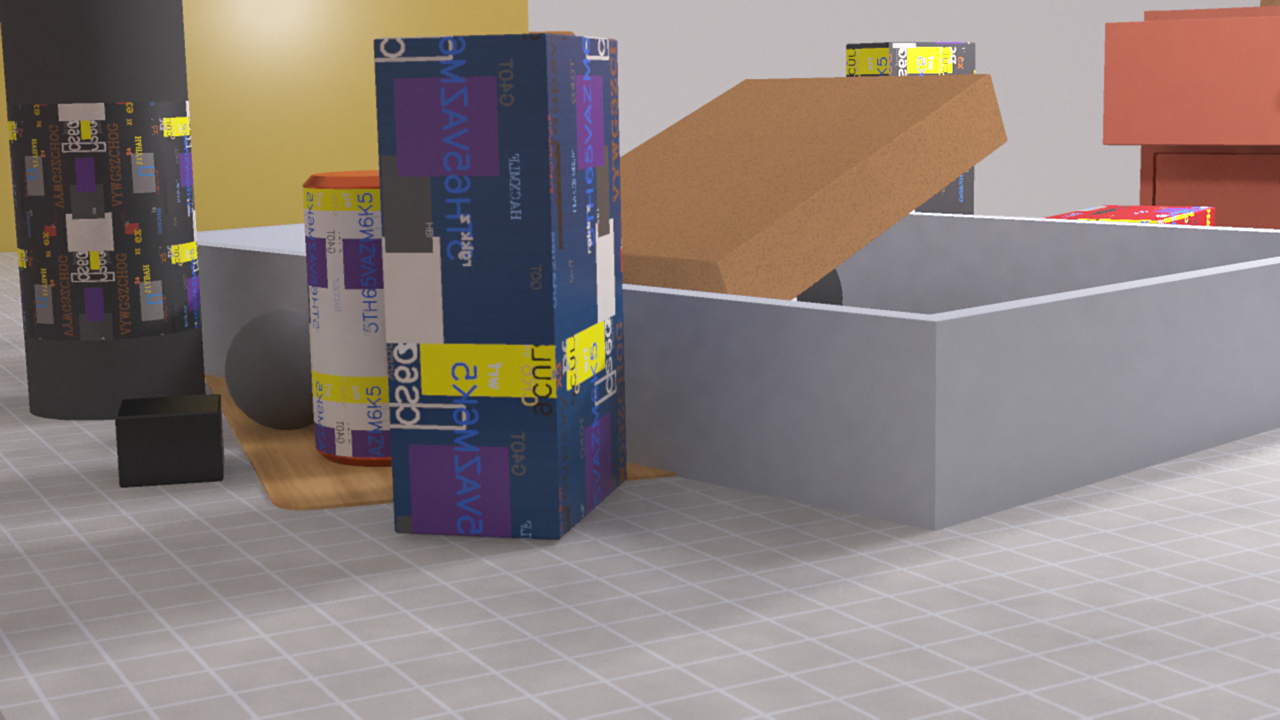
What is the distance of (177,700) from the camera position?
1.516 ft

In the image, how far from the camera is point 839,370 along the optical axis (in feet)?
2.11

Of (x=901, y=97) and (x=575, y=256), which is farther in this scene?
(x=901, y=97)

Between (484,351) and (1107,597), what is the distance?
0.22m

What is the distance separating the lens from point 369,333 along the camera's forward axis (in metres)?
0.72

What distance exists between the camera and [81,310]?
85.6 cm

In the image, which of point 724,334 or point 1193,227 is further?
point 1193,227

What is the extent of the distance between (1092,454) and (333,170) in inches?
56.04

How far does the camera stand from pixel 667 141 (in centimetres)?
93.8

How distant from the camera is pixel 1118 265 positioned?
39.13 inches

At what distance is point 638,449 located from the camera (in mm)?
730

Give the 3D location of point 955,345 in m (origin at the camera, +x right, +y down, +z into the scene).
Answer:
(0.111, -0.005, 0.617)

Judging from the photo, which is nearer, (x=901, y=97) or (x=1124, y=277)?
(x=901, y=97)

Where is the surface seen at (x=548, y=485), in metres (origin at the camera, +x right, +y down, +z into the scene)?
(-0.032, 0.044, 0.608)

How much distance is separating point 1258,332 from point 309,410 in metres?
0.43

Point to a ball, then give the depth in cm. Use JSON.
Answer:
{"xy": [273, 370], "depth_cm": 79.2}

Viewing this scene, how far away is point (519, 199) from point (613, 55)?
0.334 ft

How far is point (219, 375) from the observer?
98.1 centimetres
